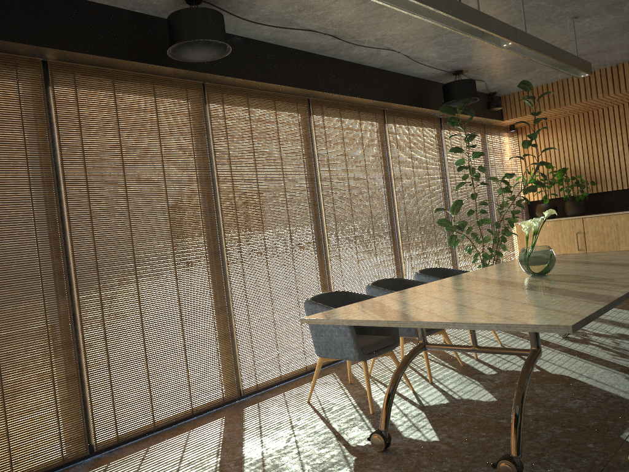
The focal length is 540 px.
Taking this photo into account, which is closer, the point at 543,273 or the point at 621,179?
the point at 543,273

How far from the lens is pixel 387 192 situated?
7.23 m

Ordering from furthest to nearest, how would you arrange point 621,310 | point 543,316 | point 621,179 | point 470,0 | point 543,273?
point 621,179 > point 621,310 > point 470,0 > point 543,273 > point 543,316

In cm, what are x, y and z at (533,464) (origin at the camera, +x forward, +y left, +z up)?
(320, -129, -134)

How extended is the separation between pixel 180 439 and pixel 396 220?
163 inches

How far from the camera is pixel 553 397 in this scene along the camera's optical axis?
4.27m

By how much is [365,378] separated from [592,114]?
7.46 meters

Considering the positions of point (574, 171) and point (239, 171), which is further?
point (574, 171)

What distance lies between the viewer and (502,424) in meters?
3.85

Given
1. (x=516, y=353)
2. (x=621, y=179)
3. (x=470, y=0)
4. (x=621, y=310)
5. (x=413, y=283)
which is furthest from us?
(x=621, y=179)

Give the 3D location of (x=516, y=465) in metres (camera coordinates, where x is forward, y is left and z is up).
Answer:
(2.99, -1.11, -1.26)

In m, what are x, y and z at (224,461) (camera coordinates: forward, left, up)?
(3.80, 0.63, -1.57)

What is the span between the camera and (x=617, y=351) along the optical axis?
5.35m

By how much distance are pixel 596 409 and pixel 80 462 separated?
3.84 metres

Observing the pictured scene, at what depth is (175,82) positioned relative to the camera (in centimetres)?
500

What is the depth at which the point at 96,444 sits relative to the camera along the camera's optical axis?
13.8 ft

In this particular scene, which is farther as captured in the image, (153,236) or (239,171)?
(239,171)

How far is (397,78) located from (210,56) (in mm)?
3421

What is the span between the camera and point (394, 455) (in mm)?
3555

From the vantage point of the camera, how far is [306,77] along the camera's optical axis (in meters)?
5.92

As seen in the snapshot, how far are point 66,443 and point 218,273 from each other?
1874mm

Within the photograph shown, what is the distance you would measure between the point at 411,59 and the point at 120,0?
360cm

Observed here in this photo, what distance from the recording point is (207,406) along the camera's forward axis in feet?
16.2
